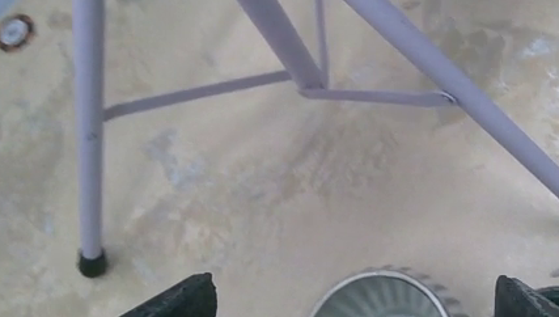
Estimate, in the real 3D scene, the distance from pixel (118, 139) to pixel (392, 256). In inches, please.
10.0 in.
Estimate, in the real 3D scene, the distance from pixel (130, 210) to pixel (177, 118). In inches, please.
3.2 in.
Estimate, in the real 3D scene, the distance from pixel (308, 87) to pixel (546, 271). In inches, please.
7.8 in.
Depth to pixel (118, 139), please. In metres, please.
0.498 m.
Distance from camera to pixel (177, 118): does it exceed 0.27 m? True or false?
True.
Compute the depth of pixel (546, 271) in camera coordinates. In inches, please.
13.0 in.
